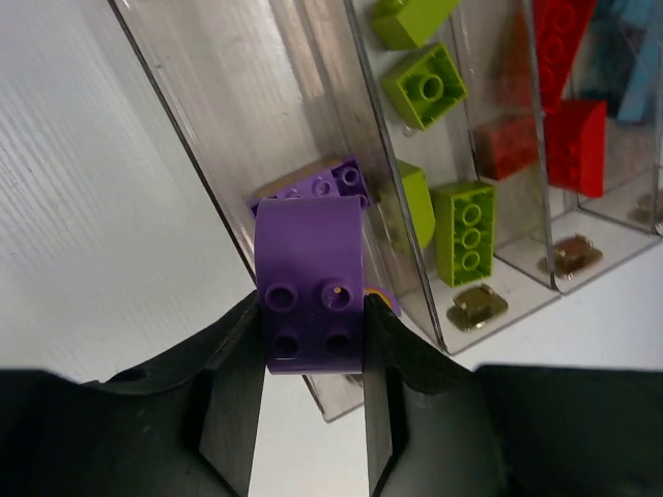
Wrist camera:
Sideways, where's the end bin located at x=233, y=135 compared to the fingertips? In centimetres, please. left 4.4
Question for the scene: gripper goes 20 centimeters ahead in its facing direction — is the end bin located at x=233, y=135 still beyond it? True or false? False.
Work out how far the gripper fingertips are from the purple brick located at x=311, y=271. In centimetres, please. 3.1
